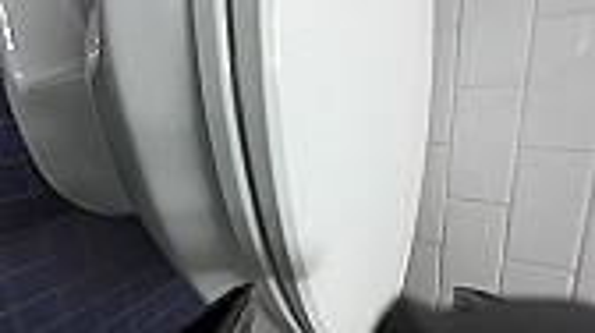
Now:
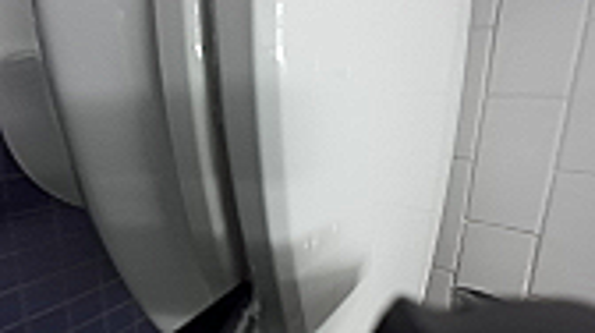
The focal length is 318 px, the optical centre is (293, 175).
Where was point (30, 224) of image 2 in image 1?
[58, 233]
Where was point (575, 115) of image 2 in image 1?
[531, 100]
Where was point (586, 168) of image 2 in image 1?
[543, 145]
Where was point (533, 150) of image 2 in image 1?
[498, 133]
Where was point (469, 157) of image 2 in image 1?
[445, 142]
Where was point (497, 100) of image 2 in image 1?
[465, 92]
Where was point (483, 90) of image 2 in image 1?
[452, 83]
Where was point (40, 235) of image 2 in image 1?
[68, 242]
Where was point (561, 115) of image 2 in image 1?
[519, 101]
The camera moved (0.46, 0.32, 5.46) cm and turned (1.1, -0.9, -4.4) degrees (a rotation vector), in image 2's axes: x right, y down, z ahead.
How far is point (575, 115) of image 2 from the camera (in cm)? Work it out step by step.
Same point in image 1: (531, 100)
Lens distortion: small
Corrected for the turn = (531, 100) rotated by (-1.1, 0.9, 4.4) degrees = (543, 124)
Disparity in x = 543 - 575 = -32 px
Pixels from centre = 543 - 293 = 250 px
Depth = (focal length × move right - pixels from centre × move ahead) / disparity = (318 × 0.46 - 250 × 5.46) / (-32) = (146.28 - 1365) / (-32) = -1218.72 / (-32) = 38.1 cm
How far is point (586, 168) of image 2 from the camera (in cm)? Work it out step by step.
Same point in image 1: (543, 145)
Lens distortion: small
Corrected for the turn = (543, 145) rotated by (-1.1, 0.9, 4.4) degrees = (552, 170)
Disparity in x = 552 - 586 = -34 px
Pixels from centre = 552 - 293 = 259 px
Depth = (focal length × move right - pixels from centre × move ahead) / disparity = (318 × 0.46 - 259 × 5.46) / (-34) = (146.28 - 1414.14) / (-34) = -1267.86 / (-34) = 37.3 cm
